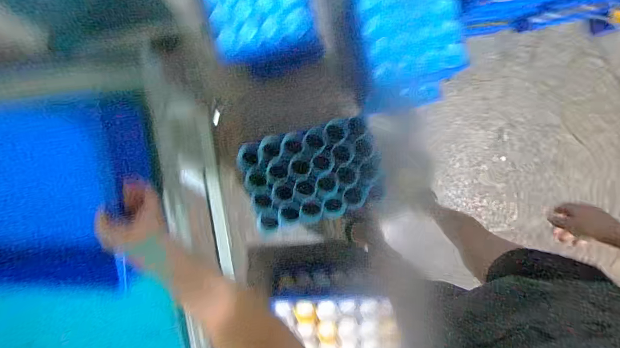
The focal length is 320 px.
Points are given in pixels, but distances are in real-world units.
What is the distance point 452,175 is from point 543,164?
35.3 cm

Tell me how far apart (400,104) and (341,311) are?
722 mm

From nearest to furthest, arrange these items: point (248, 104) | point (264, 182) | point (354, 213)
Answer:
1. point (264, 182)
2. point (248, 104)
3. point (354, 213)

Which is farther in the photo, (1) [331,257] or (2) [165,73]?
(1) [331,257]

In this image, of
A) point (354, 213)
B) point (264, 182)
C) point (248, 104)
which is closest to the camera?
point (264, 182)

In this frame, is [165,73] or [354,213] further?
[354,213]

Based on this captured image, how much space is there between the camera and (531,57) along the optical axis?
1182 millimetres

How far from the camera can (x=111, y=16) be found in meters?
0.844

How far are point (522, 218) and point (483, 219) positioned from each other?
0.504 feet

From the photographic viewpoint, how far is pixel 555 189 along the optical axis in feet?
4.195

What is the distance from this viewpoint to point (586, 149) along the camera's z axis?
50.69 inches

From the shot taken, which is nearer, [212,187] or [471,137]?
[212,187]

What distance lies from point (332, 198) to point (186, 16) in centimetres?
76.7

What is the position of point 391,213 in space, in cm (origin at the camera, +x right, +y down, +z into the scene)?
(31.0, 15.0, 121.6)

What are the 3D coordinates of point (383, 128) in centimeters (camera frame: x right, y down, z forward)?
(27.1, -16.7, 118.6)

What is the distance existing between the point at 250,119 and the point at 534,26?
1050 millimetres

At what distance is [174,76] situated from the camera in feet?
3.472

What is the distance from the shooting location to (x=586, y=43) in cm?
116.1

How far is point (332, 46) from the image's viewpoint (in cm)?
118.9

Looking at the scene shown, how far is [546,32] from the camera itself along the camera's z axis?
3.747 feet

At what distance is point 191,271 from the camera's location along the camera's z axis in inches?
48.39

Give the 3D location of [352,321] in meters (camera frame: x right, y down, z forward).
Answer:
(0.134, 0.464, 1.010)

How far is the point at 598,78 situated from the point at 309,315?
1.349 m
